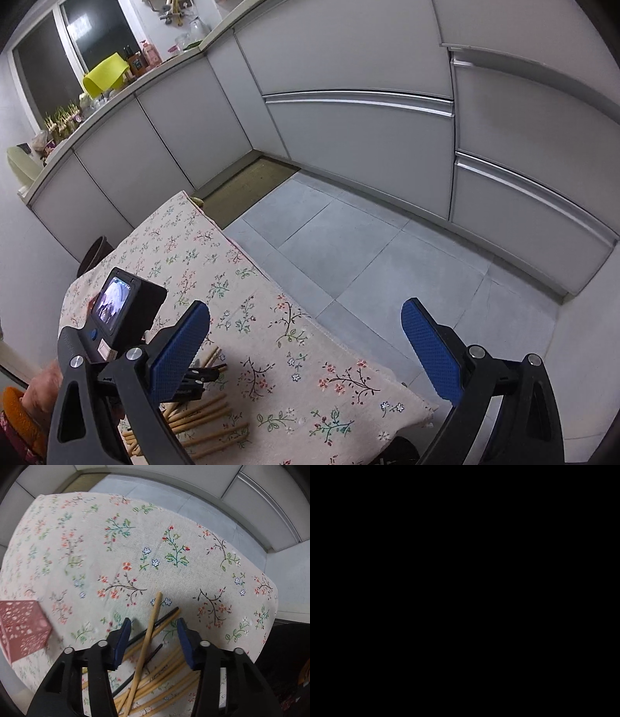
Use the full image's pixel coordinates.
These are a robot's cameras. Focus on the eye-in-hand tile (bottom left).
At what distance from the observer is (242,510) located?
13.66 inches

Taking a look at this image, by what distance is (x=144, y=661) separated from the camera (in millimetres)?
131

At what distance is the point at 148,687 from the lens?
128 millimetres

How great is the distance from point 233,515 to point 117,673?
758 mm

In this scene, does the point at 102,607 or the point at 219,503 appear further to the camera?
the point at 219,503

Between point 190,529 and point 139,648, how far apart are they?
162 mm

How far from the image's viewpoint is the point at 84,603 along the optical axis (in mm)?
135

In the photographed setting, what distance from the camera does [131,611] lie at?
13.4 centimetres

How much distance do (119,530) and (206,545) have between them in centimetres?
11.4

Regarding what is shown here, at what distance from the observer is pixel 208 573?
133 millimetres

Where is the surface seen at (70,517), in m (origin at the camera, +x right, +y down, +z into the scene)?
(-0.150, -0.132, 0.139)

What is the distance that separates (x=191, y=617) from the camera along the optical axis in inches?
5.24

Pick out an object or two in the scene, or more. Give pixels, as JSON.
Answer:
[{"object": "pink holder", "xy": [21, 630]}]

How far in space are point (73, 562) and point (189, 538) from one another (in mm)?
160

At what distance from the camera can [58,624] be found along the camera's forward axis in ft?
0.44

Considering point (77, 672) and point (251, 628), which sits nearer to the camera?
point (77, 672)

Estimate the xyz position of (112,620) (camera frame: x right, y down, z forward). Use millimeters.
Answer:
(-52, 34, 134)

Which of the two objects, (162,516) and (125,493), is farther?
(125,493)
